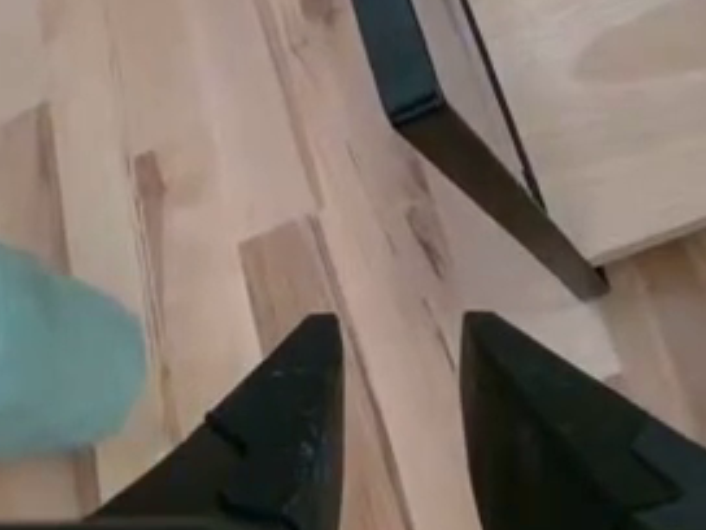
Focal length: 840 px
[request] How much extra distance from the camera does the point at <76, 203> have compared with the point at <60, 437>?
[reply] 0.072 metres farther.
[request] How long would a straight line from the point at <60, 437> to the point at <398, 297> be?
[reply] Around 0.145 metres, point to point.
[request] Would you say the point at <595, 84> is behind the point at <413, 336>, depth-wise, from the camera's view?
[reply] No.
[request] What distance separates the point at <398, 297> from the camera?
[reply] Approximately 0.332 metres.
[request] how much further is the point at <312, 45> than the point at <403, 492> from the cam
[reply] 0.061 metres farther.
